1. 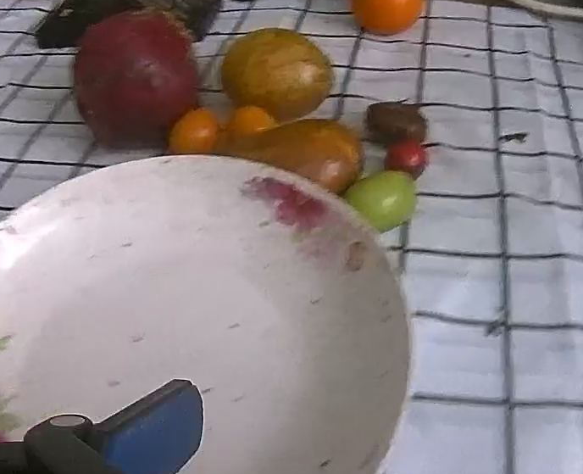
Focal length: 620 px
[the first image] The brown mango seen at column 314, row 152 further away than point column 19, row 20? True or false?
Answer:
false
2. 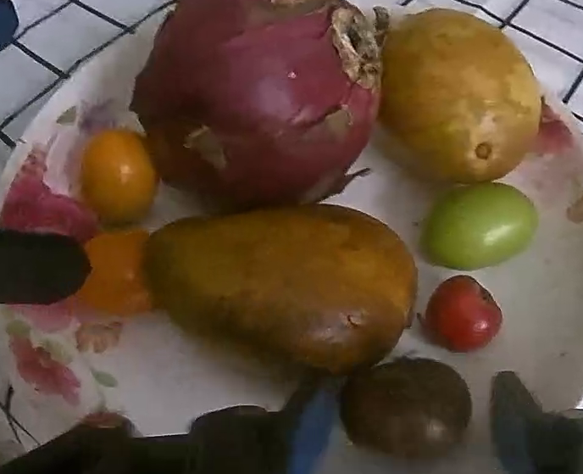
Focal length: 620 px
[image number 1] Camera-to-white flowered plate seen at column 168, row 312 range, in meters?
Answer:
0.264 m
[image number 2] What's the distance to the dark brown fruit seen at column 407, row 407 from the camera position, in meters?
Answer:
0.153 m
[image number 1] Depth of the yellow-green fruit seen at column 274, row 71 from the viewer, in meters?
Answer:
0.331 m
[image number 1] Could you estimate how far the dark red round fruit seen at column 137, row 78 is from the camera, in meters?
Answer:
0.318 m
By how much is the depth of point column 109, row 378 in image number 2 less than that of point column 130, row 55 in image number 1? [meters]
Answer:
0.135 m
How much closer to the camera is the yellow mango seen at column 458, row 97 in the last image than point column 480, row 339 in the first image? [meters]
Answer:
0.063 m
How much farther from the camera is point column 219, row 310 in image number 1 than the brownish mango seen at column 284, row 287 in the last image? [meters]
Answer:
0.103 m
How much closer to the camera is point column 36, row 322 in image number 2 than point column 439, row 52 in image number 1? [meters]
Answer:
0.232 m
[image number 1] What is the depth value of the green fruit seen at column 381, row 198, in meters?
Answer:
0.284 m
